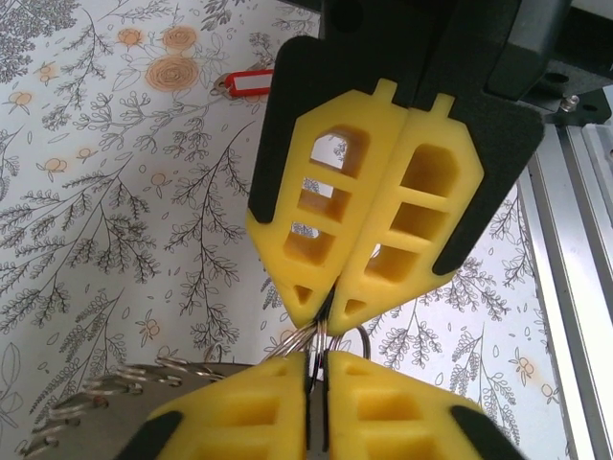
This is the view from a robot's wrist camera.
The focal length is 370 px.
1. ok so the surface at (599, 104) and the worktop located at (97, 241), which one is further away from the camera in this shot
surface at (599, 104)
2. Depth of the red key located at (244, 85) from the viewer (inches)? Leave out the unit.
10.8
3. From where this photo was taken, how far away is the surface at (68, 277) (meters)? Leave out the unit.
0.207
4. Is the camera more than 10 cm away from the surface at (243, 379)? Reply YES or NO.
NO
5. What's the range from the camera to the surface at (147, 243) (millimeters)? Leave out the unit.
219
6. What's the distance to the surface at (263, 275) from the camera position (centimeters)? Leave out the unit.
21.4
